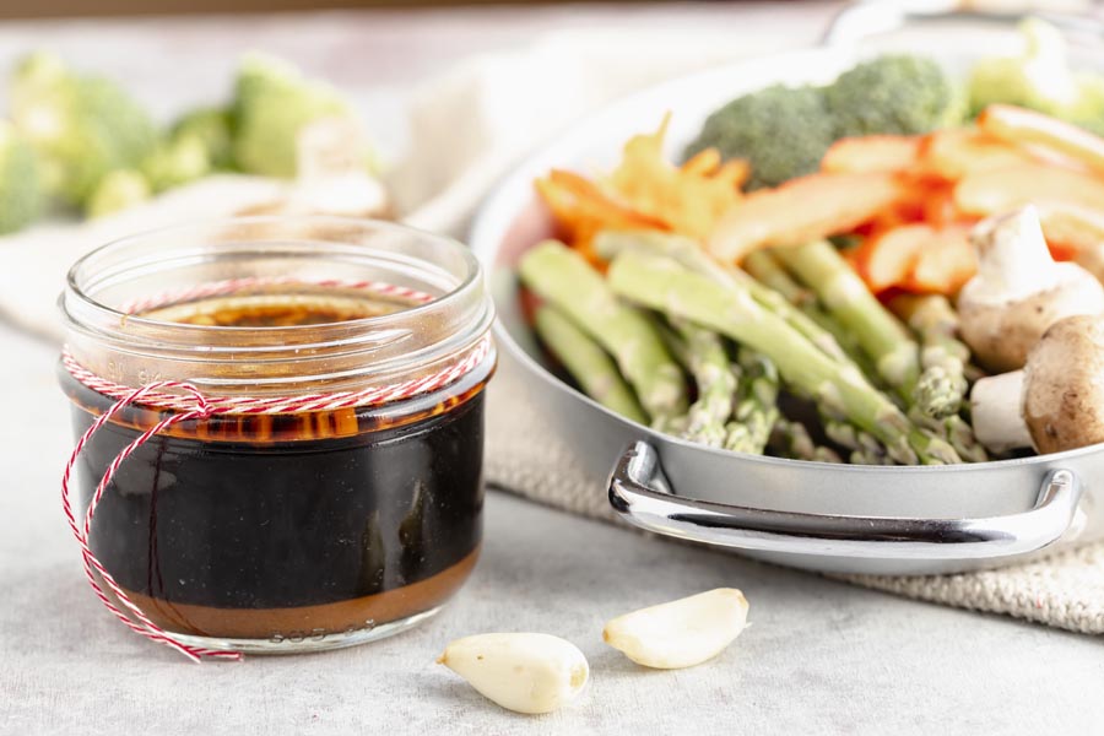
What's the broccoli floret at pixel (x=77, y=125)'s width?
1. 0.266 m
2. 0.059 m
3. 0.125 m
2
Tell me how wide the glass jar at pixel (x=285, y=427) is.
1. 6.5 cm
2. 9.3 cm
2
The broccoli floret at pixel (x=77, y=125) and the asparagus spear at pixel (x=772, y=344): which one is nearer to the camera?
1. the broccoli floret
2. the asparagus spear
2
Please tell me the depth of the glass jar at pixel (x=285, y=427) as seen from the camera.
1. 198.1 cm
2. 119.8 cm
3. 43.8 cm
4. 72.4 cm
3
